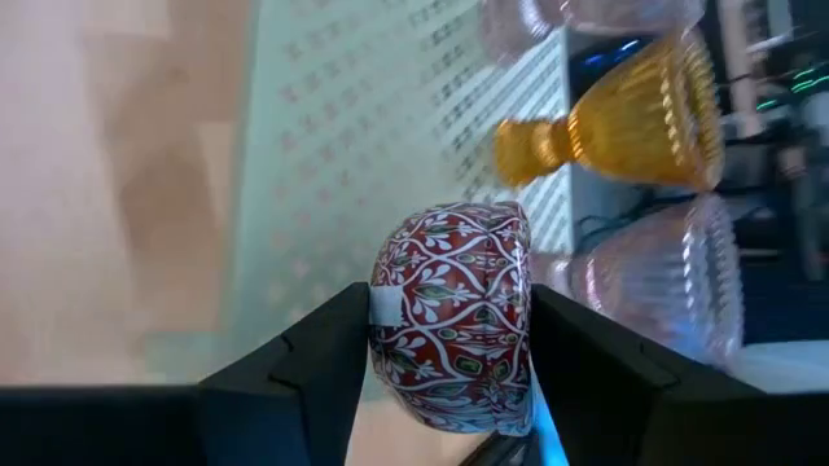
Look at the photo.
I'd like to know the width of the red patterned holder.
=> 3.5 cm.
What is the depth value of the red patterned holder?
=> 9.1 cm.
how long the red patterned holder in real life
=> 5.5 cm.
